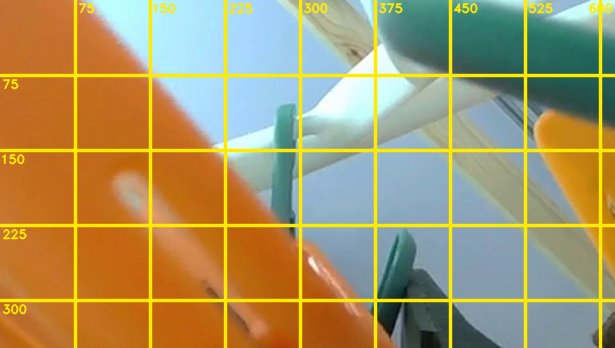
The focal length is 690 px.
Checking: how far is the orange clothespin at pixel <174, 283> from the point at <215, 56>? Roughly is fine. 27 inches
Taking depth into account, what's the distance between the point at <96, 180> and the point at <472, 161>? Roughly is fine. 14 inches
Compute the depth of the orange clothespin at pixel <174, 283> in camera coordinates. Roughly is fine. 2 inches
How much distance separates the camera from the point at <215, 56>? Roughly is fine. 29 inches
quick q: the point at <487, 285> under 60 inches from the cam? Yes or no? yes
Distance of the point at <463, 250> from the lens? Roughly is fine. 29 inches
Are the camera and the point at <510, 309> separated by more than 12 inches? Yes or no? yes
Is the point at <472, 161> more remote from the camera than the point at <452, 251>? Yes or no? no
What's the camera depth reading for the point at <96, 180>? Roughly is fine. 2 inches
